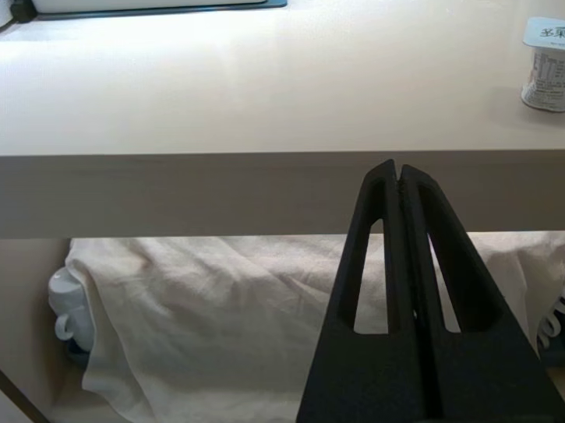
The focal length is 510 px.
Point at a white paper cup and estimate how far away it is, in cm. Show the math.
Location: (549, 91)
Edges: (543, 109), (561, 50)
Size in the image = sqrt((561 - 543)**2 + (109 - 50)**2) = 62 px
True size ~ 5.2 cm
Depth = focal length * true size / size in the image = 510 * 5.2 / 62 = 42.8 cm
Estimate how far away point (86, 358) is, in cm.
77.4
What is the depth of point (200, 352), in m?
0.759
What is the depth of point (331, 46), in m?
0.543
